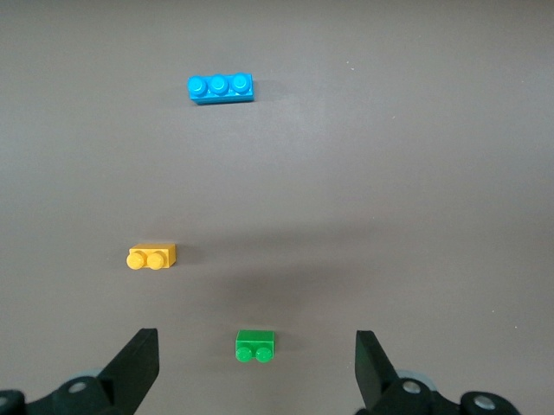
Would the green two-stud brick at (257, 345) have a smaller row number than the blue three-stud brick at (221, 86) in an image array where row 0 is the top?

no

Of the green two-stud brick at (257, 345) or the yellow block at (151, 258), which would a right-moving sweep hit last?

the green two-stud brick

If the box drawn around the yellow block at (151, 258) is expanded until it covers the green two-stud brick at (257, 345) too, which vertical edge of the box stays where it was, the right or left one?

left

